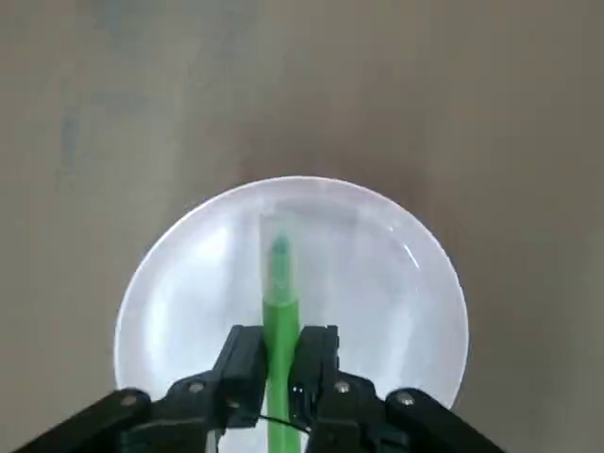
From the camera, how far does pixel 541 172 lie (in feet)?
0.676

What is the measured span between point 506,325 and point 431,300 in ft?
0.187

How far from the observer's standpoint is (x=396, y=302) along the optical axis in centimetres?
20.1

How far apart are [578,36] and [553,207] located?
9.3cm

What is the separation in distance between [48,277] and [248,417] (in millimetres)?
142

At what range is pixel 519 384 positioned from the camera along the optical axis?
22.3 cm

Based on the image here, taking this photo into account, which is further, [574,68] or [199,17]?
[574,68]

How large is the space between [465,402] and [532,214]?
0.120 metres

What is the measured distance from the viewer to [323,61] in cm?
18.6

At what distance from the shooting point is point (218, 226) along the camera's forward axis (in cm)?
18.3

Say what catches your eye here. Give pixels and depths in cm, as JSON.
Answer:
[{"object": "white plate", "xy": [377, 274], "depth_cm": 19.8}, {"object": "green marker", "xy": [281, 320], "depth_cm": 13.7}]

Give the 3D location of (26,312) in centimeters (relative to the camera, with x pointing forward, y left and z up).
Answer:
(18.8, 14.5, -4.3)

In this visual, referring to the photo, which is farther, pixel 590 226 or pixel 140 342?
pixel 590 226

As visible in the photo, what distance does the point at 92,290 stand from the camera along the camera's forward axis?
0.190 metres

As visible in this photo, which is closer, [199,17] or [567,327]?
[199,17]

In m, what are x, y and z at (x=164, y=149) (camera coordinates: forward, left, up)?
(0.184, 0.071, 0.041)

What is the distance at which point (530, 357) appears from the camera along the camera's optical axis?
0.222 m

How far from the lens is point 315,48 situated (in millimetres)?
185
